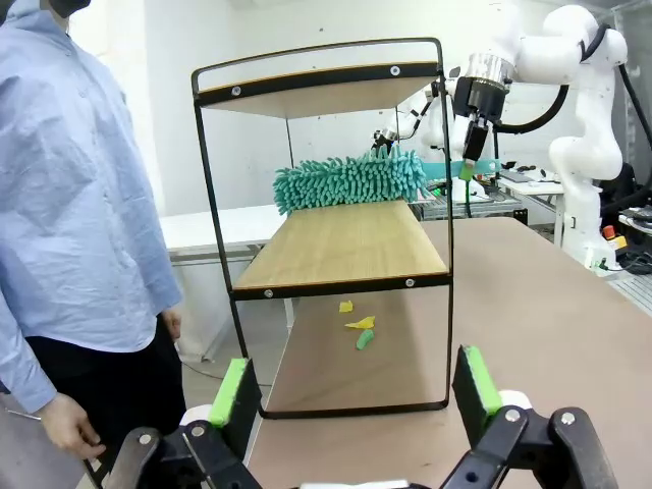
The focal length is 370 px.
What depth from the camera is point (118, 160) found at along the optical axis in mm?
496

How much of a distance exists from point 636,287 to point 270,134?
3176 millimetres

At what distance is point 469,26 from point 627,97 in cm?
172.7

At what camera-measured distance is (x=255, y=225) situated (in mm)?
1300

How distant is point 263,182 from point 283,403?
3.245 m

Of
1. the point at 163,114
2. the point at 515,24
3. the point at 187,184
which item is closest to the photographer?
the point at 515,24

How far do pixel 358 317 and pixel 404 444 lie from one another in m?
0.286

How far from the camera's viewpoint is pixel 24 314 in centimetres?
34.6

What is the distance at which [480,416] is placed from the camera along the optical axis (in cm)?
10.6

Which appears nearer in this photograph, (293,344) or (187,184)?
(293,344)

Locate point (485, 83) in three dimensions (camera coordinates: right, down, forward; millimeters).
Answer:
(252, -300, 526)

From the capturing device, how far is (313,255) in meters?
0.396

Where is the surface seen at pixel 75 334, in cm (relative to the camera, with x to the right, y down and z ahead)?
(-34.4, 9.5, 40.2)

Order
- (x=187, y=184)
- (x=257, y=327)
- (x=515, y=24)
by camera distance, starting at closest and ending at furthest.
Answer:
(x=515, y=24), (x=187, y=184), (x=257, y=327)

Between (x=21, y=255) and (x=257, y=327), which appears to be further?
(x=257, y=327)

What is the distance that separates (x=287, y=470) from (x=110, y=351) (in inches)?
13.20

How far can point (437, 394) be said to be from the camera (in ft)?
1.277

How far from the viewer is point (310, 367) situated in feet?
1.561

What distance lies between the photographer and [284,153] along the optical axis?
3.359m

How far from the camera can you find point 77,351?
1.358ft

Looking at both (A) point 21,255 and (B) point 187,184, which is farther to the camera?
(B) point 187,184

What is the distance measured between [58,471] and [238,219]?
1.429 m

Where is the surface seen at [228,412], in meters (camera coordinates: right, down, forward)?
(-0.033, 0.047, 0.107)
